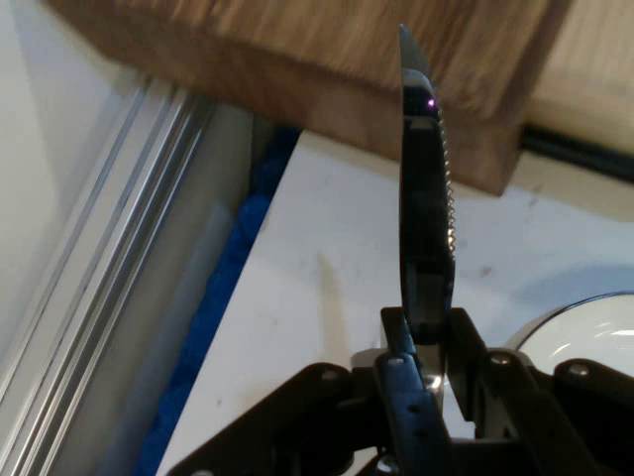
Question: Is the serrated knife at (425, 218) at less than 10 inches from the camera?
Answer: Yes

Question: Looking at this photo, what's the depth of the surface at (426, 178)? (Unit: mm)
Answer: 156 millimeters

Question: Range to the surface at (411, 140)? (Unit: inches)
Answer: 6.2 inches

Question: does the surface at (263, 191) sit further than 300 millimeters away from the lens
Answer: Yes

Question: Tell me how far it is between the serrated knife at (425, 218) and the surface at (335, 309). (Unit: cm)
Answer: 32.9 centimeters

